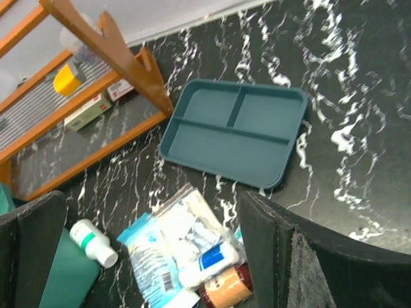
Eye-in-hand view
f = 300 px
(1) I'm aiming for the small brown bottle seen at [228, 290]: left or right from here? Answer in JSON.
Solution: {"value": "right"}
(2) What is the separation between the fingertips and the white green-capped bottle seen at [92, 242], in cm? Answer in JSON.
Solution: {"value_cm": 40.0}
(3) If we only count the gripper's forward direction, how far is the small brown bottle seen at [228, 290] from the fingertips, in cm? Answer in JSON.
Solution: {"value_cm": 3.1}
